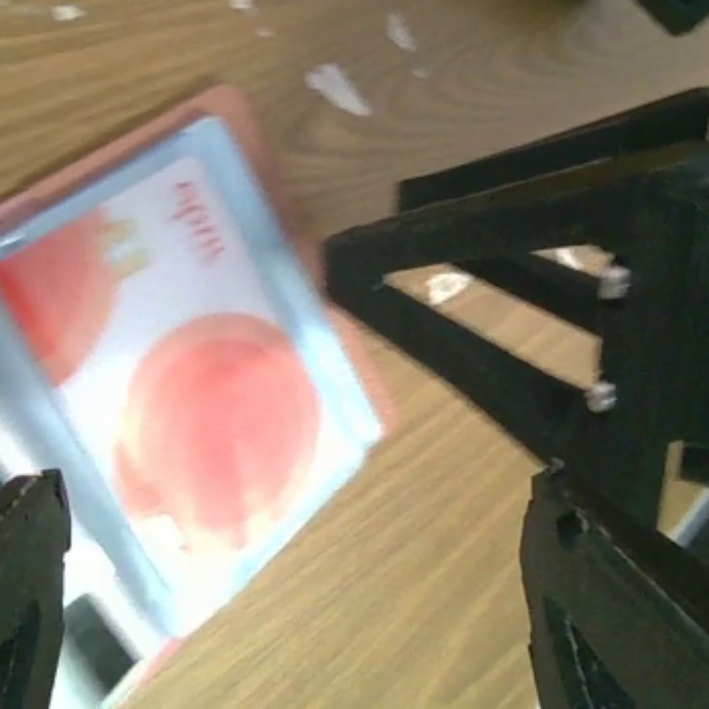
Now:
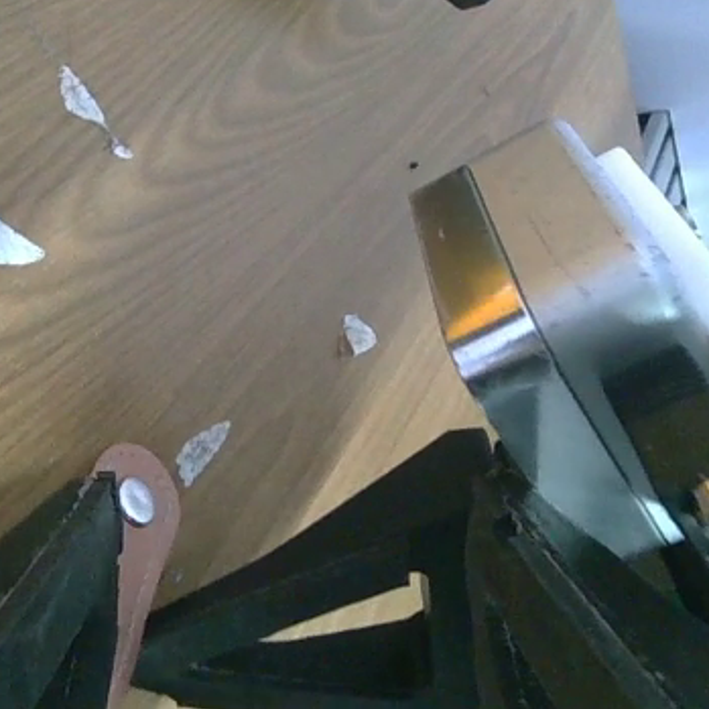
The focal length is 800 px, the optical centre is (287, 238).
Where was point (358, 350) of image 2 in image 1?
hidden
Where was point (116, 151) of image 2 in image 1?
[415, 72]
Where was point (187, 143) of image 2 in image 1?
[459, 83]
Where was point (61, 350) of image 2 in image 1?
[370, 176]
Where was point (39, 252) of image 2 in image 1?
[366, 112]
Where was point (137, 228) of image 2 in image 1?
[422, 123]
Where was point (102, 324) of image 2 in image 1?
[395, 171]
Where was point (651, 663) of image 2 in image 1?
on the gripper
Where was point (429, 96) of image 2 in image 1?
hidden
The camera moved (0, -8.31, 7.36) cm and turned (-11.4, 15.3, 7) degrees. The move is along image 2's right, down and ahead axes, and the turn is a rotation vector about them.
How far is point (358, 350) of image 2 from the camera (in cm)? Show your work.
Match in image 1: hidden, so can't triangulate
Estimated depth ≈ 22.8 cm
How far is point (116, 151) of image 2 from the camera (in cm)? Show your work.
Match in image 1: (415, 72)
Lens distortion: small
With the camera's turn undone = (415, 72) rotated by (11.4, -15.3, -7) degrees = (168, -105)
Disparity in y = -105 - 151 = -256 px
Pixels from centre = -105 - 238 = -343 px
Depth = (focal length × move down - pixels from centre × move ahead) / disparity = (800 × (-8.31) - (-343) × 7.36) / (-256) = (-6648 - (-2524.48)) / (-256) = -4123.52 / (-256) = 16.1 cm
